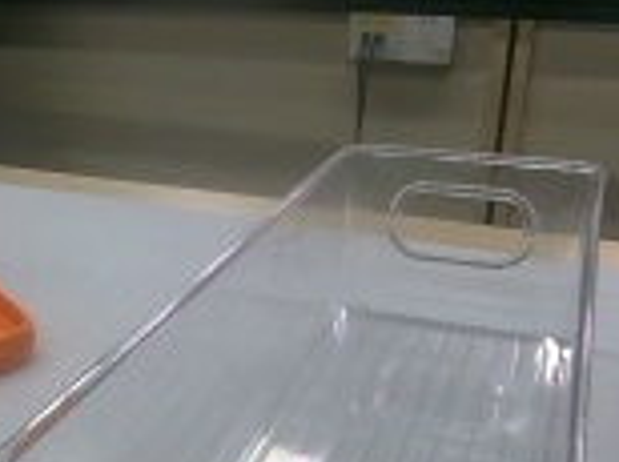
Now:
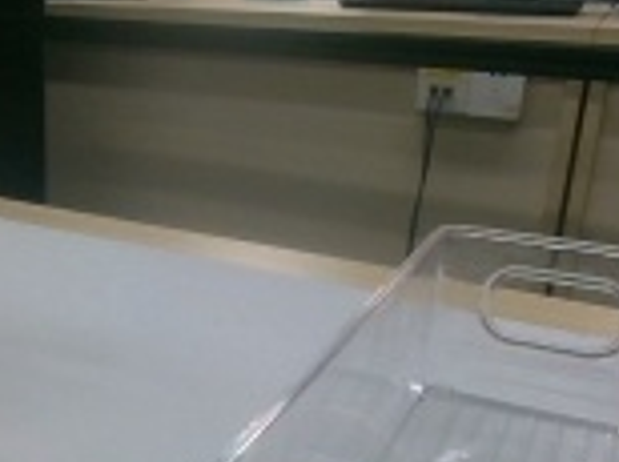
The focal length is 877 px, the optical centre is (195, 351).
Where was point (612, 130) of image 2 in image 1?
[541, 71]
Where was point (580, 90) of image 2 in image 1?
[509, 32]
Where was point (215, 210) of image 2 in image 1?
[155, 170]
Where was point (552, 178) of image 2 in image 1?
[486, 122]
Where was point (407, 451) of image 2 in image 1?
[322, 368]
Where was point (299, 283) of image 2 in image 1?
[223, 220]
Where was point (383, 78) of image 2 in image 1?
[316, 27]
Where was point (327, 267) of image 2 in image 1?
[254, 206]
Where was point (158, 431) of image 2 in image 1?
[79, 363]
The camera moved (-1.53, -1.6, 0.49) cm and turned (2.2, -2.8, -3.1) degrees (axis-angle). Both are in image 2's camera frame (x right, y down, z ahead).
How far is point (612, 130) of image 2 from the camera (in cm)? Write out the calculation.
Same point in image 1: (541, 71)
Lens distortion: small
Without the rotation = (541, 71) rotated by (-2.2, 2.8, 3.1) degrees = (601, 123)
Parallax in x = 601 - 612 = -11 px
Pixels from centre = 601 - 195 = 406 px
Depth = (focal length * move right - pixels from centre * move ahead) / parallax = (877 * (-1.53) - 406 * 0.49) / (-11) = (-1341.81 - 198.94) / (-11) = -1540.75 / (-11) = 140.1 cm
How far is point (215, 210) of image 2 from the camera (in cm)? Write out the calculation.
Same point in image 1: (155, 170)
Lens distortion: small
Without the rotation = (155, 170) rotated by (-2.2, 2.8, 3.1) degrees = (207, 204)
Parallax in x = 207 - 215 = -8 px, too small to triangulate
Depth by eye ≈ 178.3 cm
